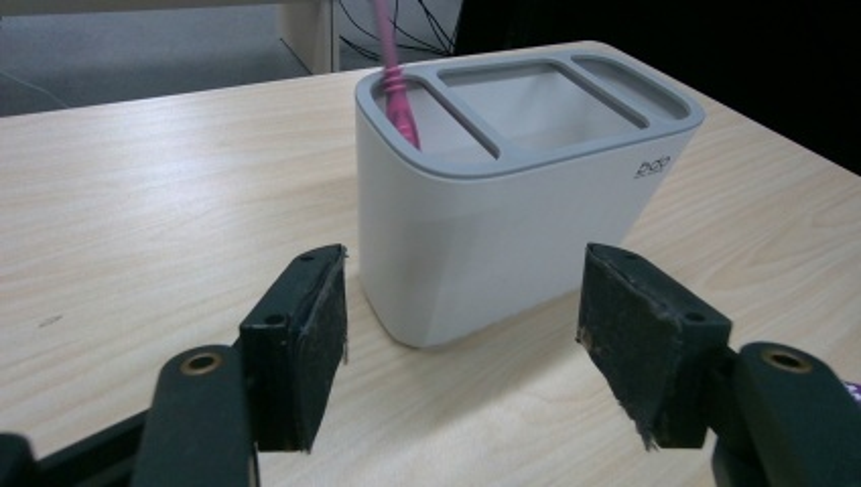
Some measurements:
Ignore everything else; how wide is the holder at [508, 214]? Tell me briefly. Something like 14.2 centimeters.
